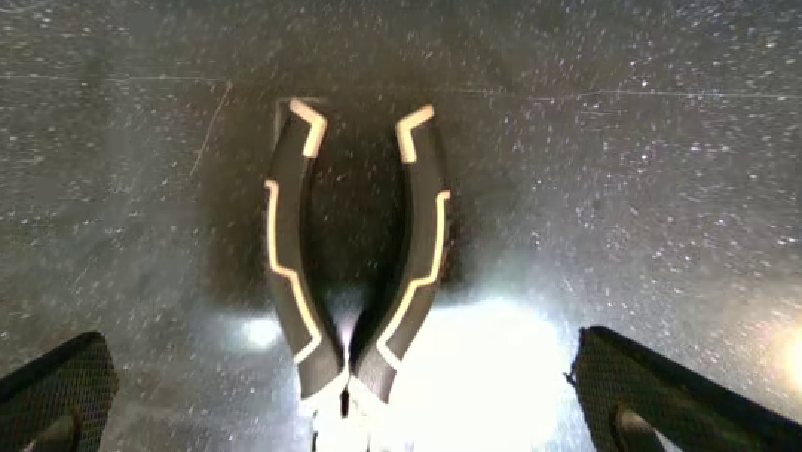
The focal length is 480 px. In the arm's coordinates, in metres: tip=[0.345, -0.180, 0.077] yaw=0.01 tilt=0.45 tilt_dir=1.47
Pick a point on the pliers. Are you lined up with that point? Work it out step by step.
Pliers: at (288, 259)
Where the gripper would land: (336, 288)
Offset right in the image ≈ -0.014 m
Offset up in the image ≈ 0.012 m
Image right, in the arm's axes = (cos(yaw), sin(yaw)) = (cos(0.01), sin(0.01)) = (1.000, 0.010)
Image up, in the arm's axes = (-sin(yaw), cos(yaw)) = (-0.010, 1.000)
Move = offset right × image right + offset up × image up = -0.014 × (1.000, 0.010) + 0.012 × (-0.010, 1.000) = (-0.014, 0.012) m
Goal = tip + move = (0.345, -0.180) + (-0.014, 0.012) = (0.331, -0.168) m
Distance to move = √((-0.014)² + 0.012²) = 0.018 m
Lined up (within 0.02 m)? 0.018 < 0.02, so yes
